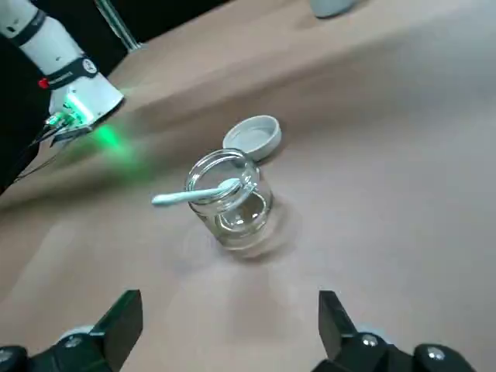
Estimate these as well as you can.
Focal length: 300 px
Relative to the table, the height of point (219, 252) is 0 inches.
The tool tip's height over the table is 4 inches.
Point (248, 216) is 1 inch above the table.
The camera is 9 inches above the table.
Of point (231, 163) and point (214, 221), point (231, 163) is higher.
